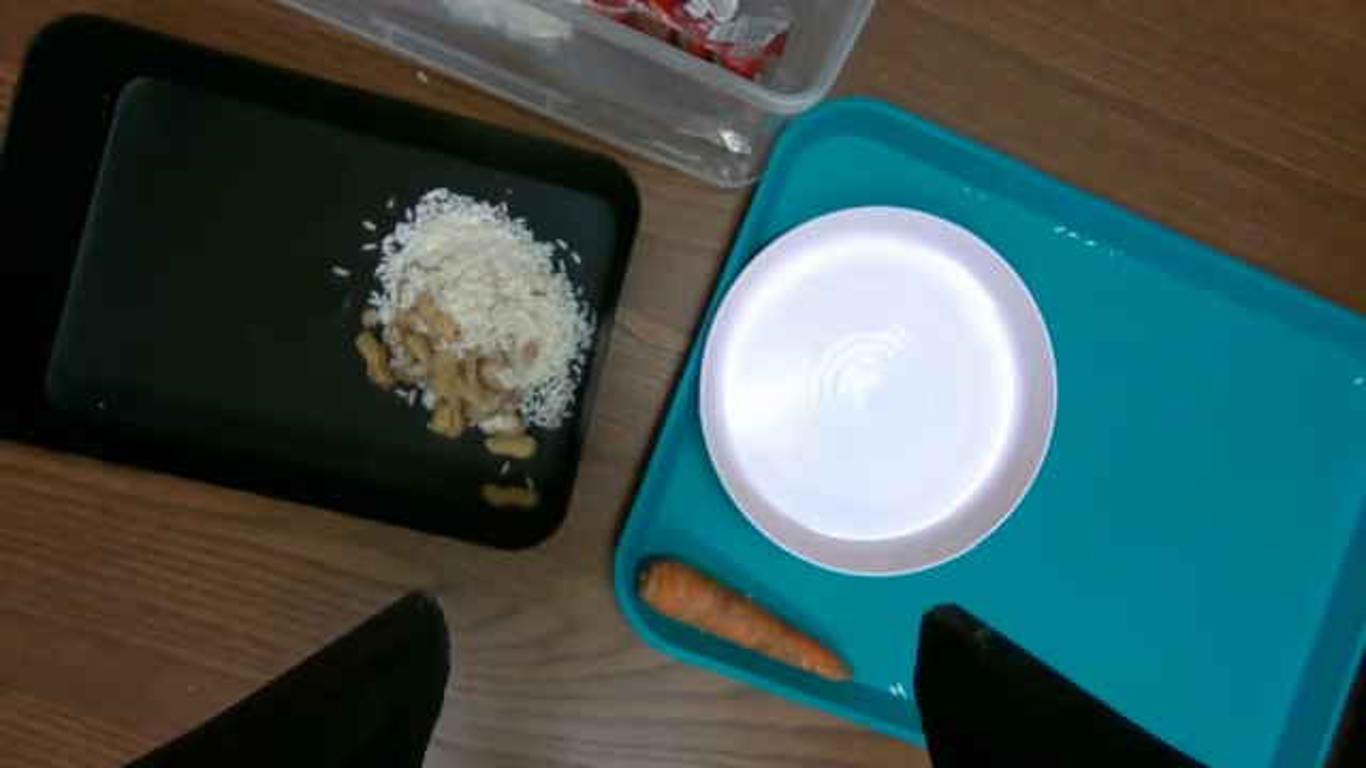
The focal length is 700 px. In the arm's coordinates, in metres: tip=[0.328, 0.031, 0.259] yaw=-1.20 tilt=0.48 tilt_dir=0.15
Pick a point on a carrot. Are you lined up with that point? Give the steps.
Carrot: pixel (735, 619)
Spot straight below the gripper: (623, 455)
Error right in the picture ≈ 0.056 m
Error up in the picture ≈ -0.080 m
Picture right, in the arm's axes = (cos(yaw), sin(yaw)) = (cos(-1.20), sin(-1.20)) = (0.362, -0.932)
Picture up, in the arm's axes = (-sin(yaw), cos(yaw)) = (0.932, 0.362)
Move = error right × picture right + error up × picture up = 0.056 × (0.362, -0.932) + (-0.080) × (0.932, 0.362) = (-0.054, -0.081) m
Target = tip + move = (0.328, 0.031) + (-0.054, -0.081) = (0.274, -0.050) m
Length of the move = √((-0.054)² + (-0.081)²) = 0.097 m
Lined up (within 0.02 m)? 0.097 ≥ 0.02, so no
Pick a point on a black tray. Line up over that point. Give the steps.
Black tray: pixel (129, 254)
Spot straight below the gripper: (623, 455)
Error right in the picture ≈ -0.242 m
Error up in the picture ≈ 0.095 m
Picture right, in the arm's axes = (cos(yaw), sin(yaw)) = (cos(-1.20), sin(-1.20)) = (0.362, -0.932)
Picture up, in the arm's axes = (-sin(yaw), cos(yaw)) = (0.932, 0.362)
Move = error right × picture right + error up × picture up = -0.242 × (0.362, -0.932) + 0.095 × (0.932, 0.362) = (0.001, 0.260) m
Target = tip + move = (0.328, 0.031) + (0.001, 0.260) = (0.329, 0.291) m
Length of the move = √(0.001² + 0.260²) = 0.260 m
Lined up to begin with (within 0.02 m)? 0.260 ≥ 0.02, so no
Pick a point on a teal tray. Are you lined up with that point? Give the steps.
Teal tray: pixel (1196, 532)
Spot straight below the gripper: (623, 455)
Error right in the picture ≈ 0.327 m
Error up in the picture ≈ -0.043 m
Picture right, in the arm's axes = (cos(yaw), sin(yaw)) = (cos(-1.20), sin(-1.20)) = (0.362, -0.932)
Picture up, in the arm's axes = (-sin(yaw), cos(yaw)) = (0.932, 0.362)
Move = error right × picture right + error up × picture up = 0.327 × (0.362, -0.932) + (-0.043) × (0.932, 0.362) = (0.078, -0.320) m
Target = tip + move = (0.328, 0.031) + (0.078, -0.320) = (0.406, -0.289) m
Length of the move = √(0.078² + (-0.320)²) = 0.329 m
Lined up (within 0.02 m)? 0.329 ≥ 0.02, so no
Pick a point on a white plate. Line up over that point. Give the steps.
White plate: pixel (876, 389)
Spot straight below the gripper: (623, 455)
Error right in the picture ≈ 0.133 m
Error up in the picture ≈ 0.035 m
Picture right, in the arm's axes = (cos(yaw), sin(yaw)) = (cos(-1.20), sin(-1.20)) = (0.362, -0.932)
Picture up, in the arm's axes = (-sin(yaw), cos(yaw)) = (0.932, 0.362)
Move = error right × picture right + error up × picture up = 0.133 × (0.362, -0.932) + 0.035 × (0.932, 0.362) = (0.081, -0.111) m
Target = tip + move = (0.328, 0.031) + (0.081, -0.111) = (0.409, -0.080) m
Length of the move = √(0.081² + (-0.111)²) = 0.137 m
Lined up to begin with (within 0.02 m)? 0.137 ≥ 0.02, so no
